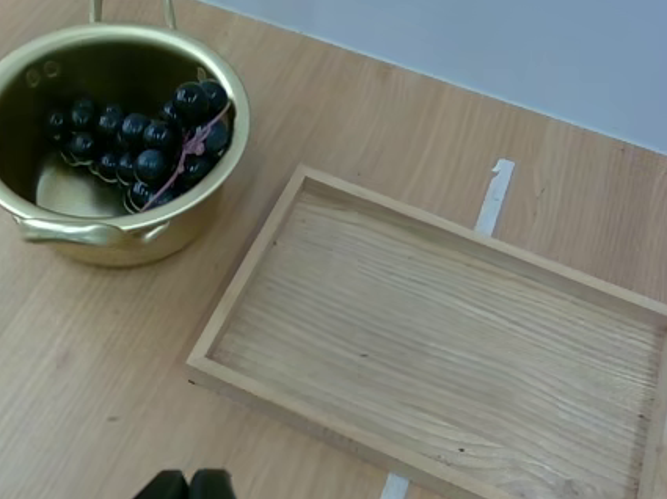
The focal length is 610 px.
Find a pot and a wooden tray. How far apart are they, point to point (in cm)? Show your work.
Pot: pixel (126, 63), depth: about 40.5 cm
Wooden tray: pixel (482, 369), depth: about 35.7 cm
Gap in the image plane: about 29.9 cm
Depth gap = 40.5 - 35.7 = 4.8 cm
Total distance = sqrt(gap in the image plane^2 + depth gap^2) = sqrt(29.9^2 + 4.8^2) = 30.3 cm
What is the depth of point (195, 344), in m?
0.368
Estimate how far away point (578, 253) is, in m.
0.405
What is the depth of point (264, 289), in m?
0.377
